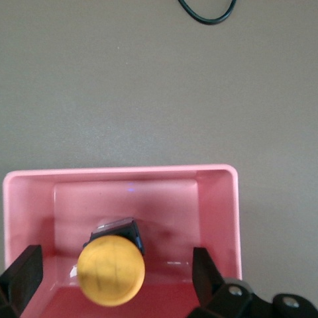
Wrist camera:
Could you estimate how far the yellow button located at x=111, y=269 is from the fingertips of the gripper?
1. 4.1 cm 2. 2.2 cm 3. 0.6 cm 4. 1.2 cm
2
